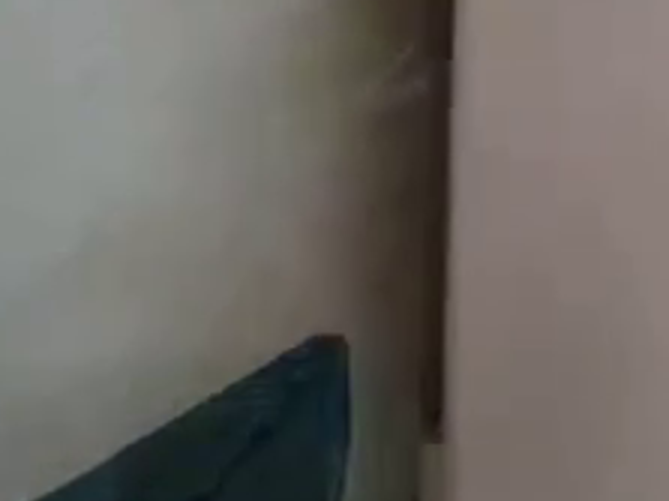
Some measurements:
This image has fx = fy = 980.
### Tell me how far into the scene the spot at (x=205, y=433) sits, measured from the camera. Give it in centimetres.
8.2 cm

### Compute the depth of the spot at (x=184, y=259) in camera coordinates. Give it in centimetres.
11.8 cm

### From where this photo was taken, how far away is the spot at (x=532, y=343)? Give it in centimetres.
12.6 cm

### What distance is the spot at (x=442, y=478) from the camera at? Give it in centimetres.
12.1 cm

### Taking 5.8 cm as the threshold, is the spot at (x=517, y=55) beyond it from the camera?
yes

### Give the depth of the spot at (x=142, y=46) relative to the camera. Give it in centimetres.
11.7 cm

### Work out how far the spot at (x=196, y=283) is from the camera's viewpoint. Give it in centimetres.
11.9 cm

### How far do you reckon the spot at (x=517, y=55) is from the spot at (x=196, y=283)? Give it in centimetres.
5.0 cm

